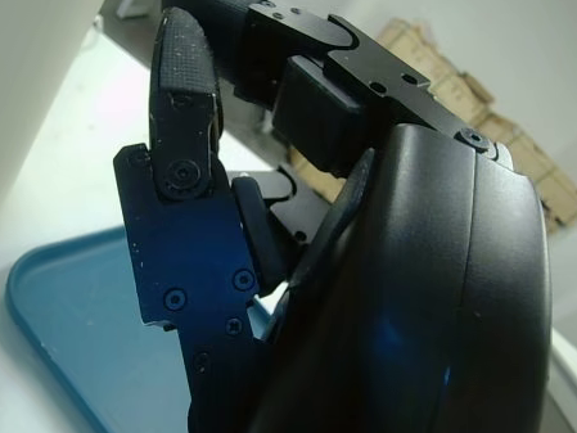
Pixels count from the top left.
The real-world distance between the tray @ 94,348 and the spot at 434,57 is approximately 359.0 cm.
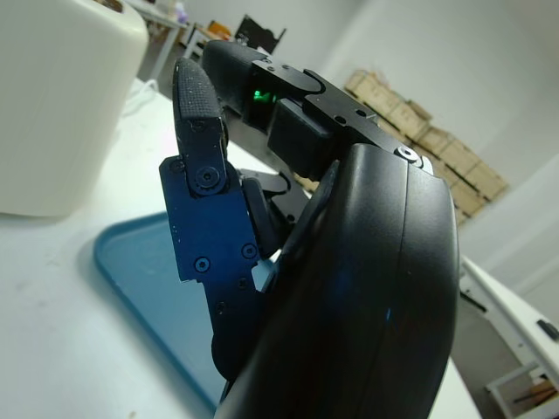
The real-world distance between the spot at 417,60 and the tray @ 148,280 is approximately 374.8 cm.
